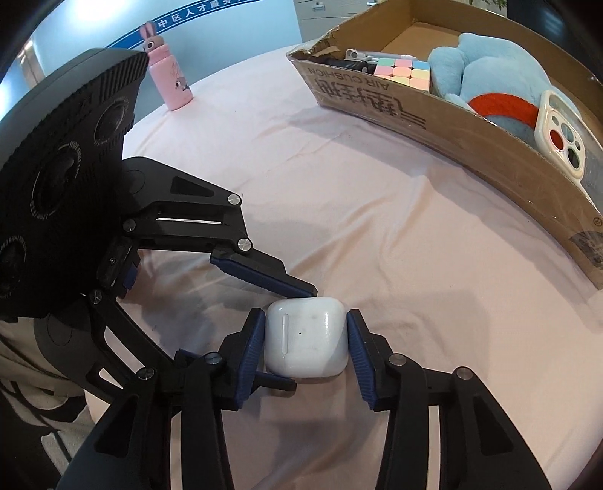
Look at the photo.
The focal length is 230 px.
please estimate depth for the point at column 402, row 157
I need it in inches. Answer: Looking through the camera, the point at column 402, row 157 is about 7.3 inches away.
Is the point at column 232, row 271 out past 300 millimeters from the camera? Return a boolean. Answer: False
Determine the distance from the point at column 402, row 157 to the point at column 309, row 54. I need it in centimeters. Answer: distance from the point at column 402, row 157 to the point at column 309, row 54 is roughly 15.6 centimeters
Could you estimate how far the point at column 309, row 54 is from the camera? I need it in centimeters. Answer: The depth of the point at column 309, row 54 is 18.8 centimeters.
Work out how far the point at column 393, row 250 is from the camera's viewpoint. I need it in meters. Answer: In camera coordinates, the point at column 393, row 250 has a depth of 0.145 meters.
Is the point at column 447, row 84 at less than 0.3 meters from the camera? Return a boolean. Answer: True
